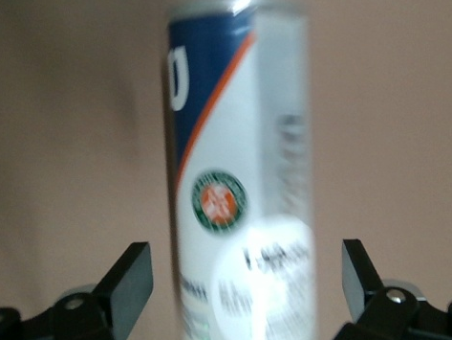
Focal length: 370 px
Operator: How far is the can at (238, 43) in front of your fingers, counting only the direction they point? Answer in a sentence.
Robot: The approach depth from the fingertips to the can at (238, 43) is about 11 millimetres.
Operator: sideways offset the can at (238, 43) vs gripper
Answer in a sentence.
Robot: Seen from the wrist camera, the can at (238, 43) is offset from the fingertips by 4 millimetres left.
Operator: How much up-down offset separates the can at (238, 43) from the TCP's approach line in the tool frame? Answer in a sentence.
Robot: Aligning the fingers with the can at (238, 43), as seen in the wrist camera, takes a vertical move of 94 millimetres up.
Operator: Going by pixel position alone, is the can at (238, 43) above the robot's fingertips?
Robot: Yes.
